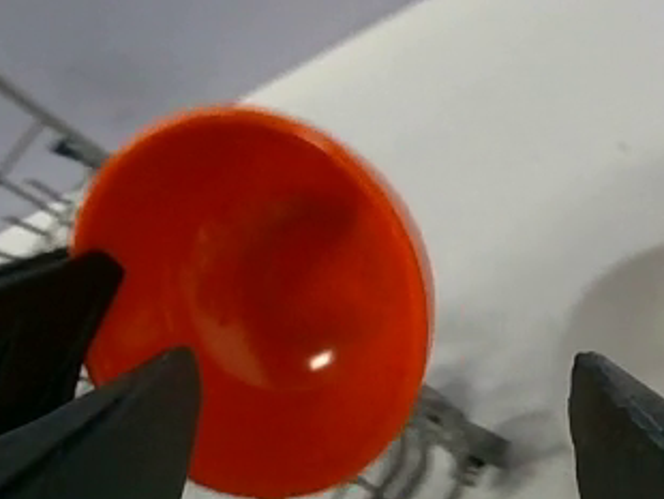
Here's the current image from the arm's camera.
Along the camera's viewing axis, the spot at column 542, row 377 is 0.459 meters out.
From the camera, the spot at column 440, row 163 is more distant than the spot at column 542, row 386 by 0.104 meters.
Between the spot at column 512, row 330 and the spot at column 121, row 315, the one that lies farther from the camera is the spot at column 512, row 330.
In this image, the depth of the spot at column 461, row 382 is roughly 0.485 meters.
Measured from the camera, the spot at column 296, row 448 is 0.253 meters away.
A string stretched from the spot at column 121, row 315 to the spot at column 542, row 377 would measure 0.275 meters.
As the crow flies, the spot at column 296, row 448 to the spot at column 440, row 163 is 0.340 meters.
